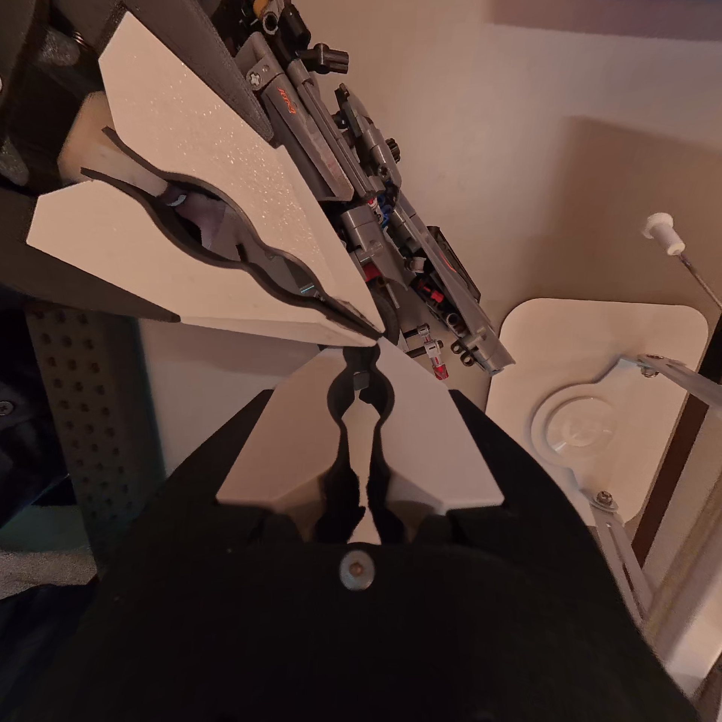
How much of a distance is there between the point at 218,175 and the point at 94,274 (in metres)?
0.04

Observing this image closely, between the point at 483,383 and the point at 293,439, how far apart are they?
24.2 centimetres

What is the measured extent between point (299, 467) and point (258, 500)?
0.036 ft

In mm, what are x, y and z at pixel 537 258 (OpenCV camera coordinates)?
(144, -83, 247)

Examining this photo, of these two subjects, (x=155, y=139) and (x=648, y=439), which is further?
(x=648, y=439)

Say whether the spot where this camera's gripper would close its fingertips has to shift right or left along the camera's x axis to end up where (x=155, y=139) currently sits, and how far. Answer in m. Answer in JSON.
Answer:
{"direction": "left", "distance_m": 0.054}

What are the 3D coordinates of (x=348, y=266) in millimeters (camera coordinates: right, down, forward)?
(-4, -32, 101)

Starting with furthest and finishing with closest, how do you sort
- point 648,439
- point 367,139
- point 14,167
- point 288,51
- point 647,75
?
1. point 648,439
2. point 647,75
3. point 367,139
4. point 288,51
5. point 14,167

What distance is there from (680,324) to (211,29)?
35.3 centimetres

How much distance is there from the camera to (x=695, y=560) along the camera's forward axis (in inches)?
5.04

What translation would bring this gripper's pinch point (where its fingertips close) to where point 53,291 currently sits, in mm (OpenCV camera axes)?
(-87, -5, -67)

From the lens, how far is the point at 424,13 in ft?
0.68

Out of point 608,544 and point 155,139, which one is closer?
point 155,139

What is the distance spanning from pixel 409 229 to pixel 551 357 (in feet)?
0.63

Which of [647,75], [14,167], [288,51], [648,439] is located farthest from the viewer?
[648,439]

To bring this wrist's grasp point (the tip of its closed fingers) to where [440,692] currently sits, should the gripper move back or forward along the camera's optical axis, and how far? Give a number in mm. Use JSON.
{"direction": "back", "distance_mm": 114}

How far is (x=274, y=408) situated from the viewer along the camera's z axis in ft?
0.28

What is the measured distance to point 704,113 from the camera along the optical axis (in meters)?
0.21

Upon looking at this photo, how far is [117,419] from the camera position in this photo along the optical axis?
28.6 cm

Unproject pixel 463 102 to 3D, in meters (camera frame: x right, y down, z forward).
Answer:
(0.074, -0.187, 0.220)

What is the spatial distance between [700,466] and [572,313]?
0.21 metres

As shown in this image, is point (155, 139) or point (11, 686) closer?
point (155, 139)

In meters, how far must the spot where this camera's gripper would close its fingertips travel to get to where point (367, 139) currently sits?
0.10

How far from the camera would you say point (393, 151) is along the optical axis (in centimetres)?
18.0

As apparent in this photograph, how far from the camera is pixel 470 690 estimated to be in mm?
38

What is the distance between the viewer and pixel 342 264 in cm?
10.0

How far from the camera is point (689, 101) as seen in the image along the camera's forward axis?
0.693 ft
